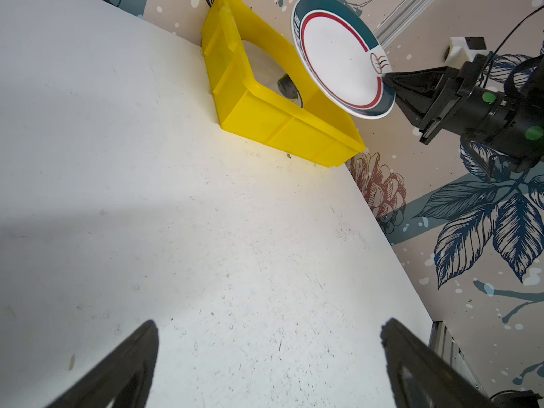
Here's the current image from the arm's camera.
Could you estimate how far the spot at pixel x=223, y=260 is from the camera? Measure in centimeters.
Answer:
About 26.4 cm.
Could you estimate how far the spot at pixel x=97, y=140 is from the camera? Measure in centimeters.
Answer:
About 22.8 cm.
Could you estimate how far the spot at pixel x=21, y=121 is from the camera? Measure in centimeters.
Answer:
About 19.3 cm.
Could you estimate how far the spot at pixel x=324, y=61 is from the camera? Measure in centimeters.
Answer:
About 30.2 cm.
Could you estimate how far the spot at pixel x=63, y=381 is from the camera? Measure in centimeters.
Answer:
About 14.7 cm.
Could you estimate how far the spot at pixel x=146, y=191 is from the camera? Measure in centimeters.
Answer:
About 23.8 cm.
